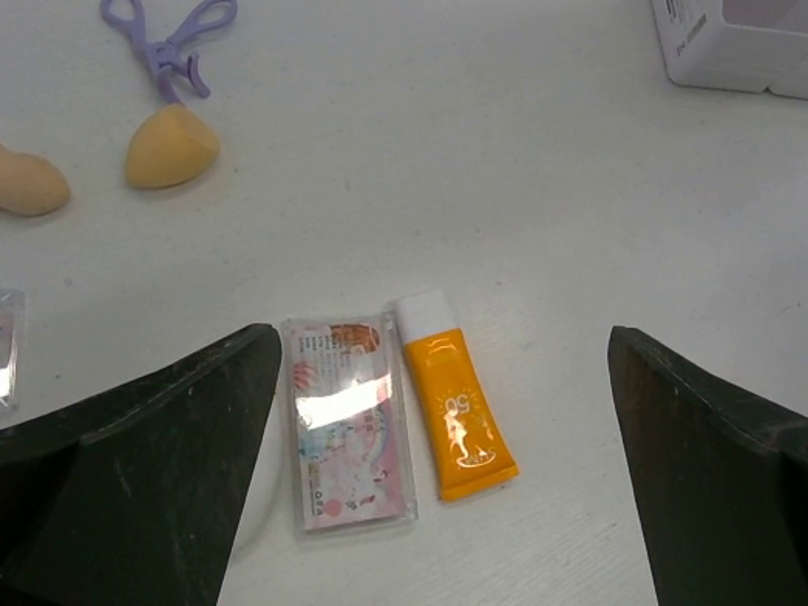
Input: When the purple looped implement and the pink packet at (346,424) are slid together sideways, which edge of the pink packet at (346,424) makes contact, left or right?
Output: Left
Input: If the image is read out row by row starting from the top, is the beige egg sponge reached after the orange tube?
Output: No
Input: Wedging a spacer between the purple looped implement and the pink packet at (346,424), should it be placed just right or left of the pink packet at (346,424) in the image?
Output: Left
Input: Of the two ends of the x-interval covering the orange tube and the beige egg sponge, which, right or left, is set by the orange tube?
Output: Right
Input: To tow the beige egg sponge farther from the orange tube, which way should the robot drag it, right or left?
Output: Left
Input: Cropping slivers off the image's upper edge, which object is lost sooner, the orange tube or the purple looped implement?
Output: The purple looped implement
